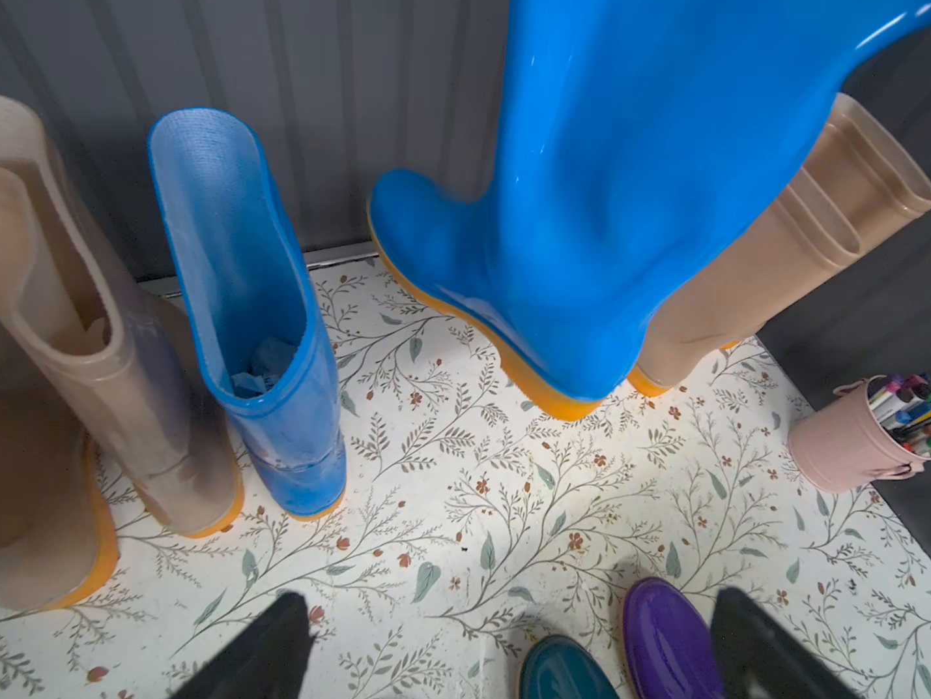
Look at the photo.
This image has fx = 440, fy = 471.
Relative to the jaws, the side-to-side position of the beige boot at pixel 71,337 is 16.6 centimetres left.
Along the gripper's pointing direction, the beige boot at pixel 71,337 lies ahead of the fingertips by 9.0 centimetres.
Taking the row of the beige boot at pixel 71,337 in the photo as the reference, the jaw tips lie below it.
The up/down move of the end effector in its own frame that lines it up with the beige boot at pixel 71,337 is 2.1 centimetres up.
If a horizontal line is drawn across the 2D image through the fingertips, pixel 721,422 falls above it.
